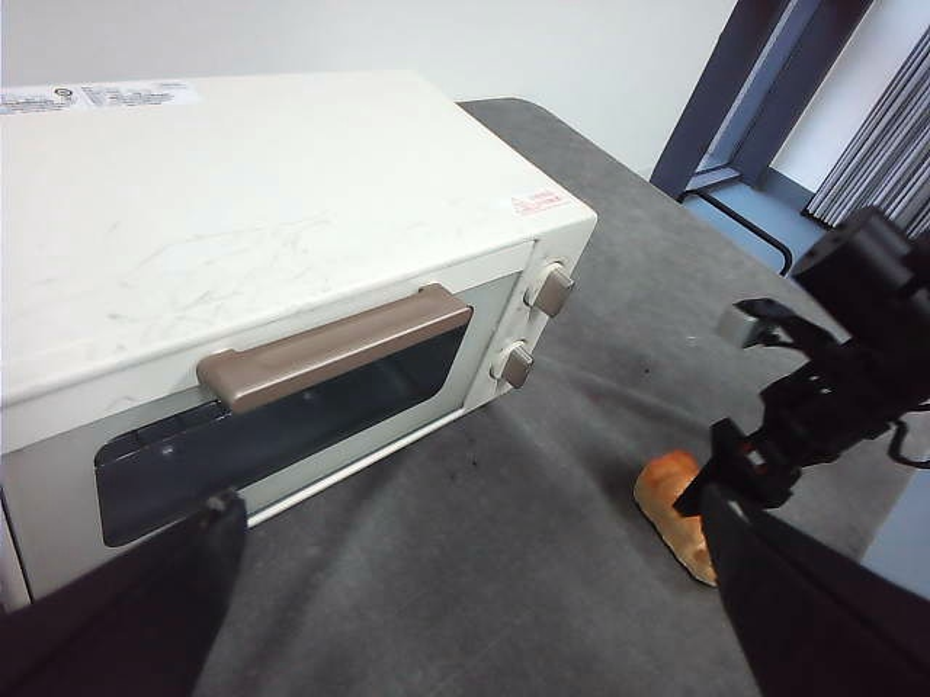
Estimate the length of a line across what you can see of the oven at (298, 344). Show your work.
Actual size ≈ 28.5 cm
Edges: (298, 76), (298, 501)
Apparent size = 501 − 76 = 425 px
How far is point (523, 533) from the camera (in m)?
0.488
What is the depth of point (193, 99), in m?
0.393
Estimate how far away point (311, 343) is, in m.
0.290
